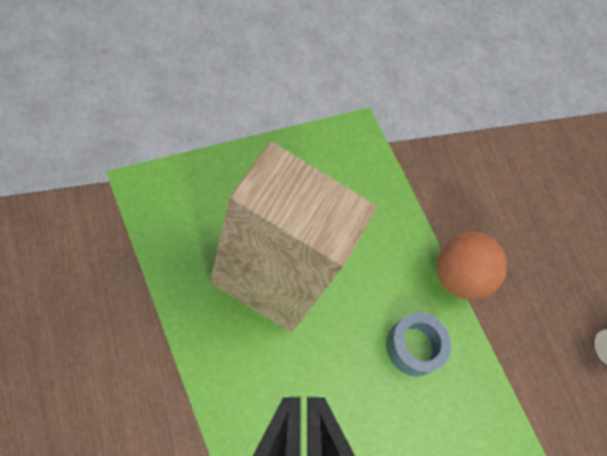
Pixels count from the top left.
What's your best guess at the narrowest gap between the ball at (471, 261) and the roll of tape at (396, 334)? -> 27 millimetres
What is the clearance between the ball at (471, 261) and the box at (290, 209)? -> 97 millimetres
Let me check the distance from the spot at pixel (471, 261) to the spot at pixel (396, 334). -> 82 millimetres
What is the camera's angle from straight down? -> 28 deg
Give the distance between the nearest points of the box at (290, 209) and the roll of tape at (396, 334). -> 69 millimetres
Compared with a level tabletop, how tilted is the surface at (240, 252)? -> 90 deg
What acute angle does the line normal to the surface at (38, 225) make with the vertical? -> 0 deg
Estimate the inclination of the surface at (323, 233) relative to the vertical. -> 90 deg
